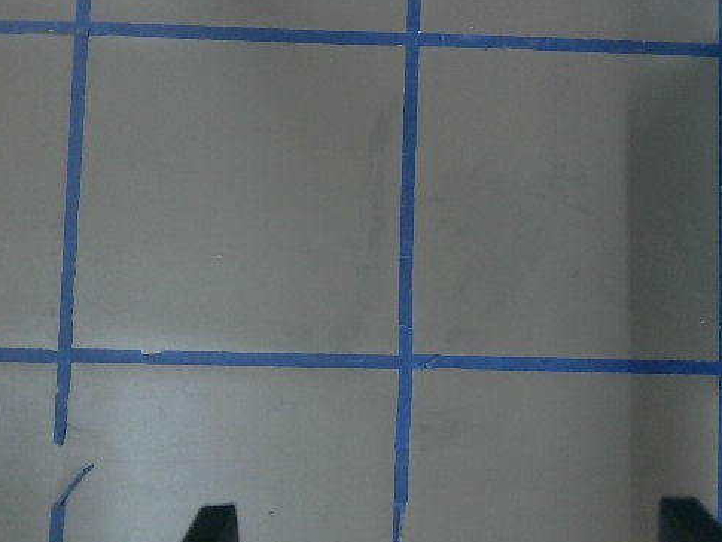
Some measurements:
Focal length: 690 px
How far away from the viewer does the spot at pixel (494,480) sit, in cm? That's 50.2 centimetres.
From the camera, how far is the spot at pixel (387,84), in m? The spot at pixel (387,84) sits about 0.512 metres away.
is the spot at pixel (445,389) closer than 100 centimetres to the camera Yes.
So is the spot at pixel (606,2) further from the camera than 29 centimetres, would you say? Yes.
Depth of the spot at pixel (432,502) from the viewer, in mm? About 502 millimetres from the camera.
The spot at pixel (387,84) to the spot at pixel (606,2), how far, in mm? approx 176 millimetres
